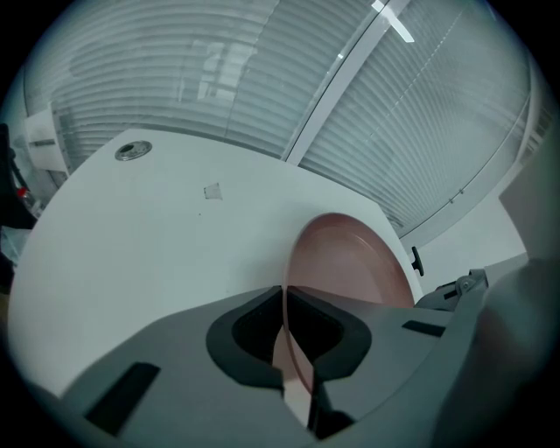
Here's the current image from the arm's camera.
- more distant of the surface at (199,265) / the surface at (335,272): the surface at (335,272)
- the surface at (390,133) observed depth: 250 millimetres
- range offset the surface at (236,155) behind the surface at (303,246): 70 millimetres
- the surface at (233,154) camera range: 219 millimetres
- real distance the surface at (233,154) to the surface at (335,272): 259 millimetres
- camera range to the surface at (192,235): 115 millimetres
